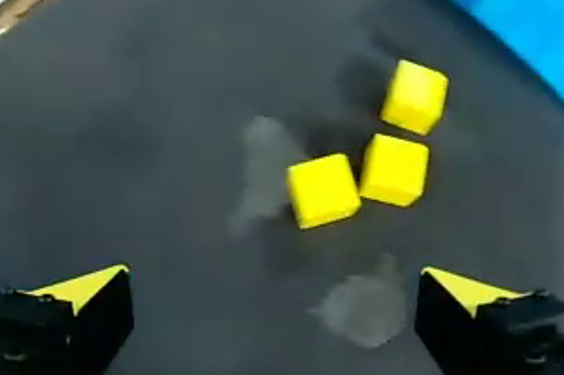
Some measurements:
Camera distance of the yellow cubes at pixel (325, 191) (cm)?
roughly 20.5 centimeters

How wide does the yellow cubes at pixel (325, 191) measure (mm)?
roughly 34 millimeters

